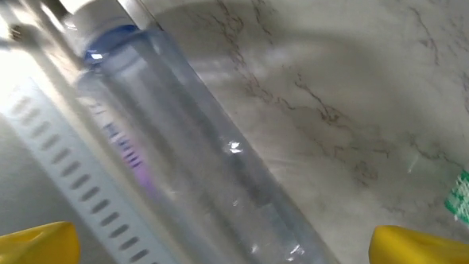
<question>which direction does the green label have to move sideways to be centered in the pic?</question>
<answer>Left.</answer>
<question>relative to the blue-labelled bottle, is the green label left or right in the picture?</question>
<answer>Right.</answer>
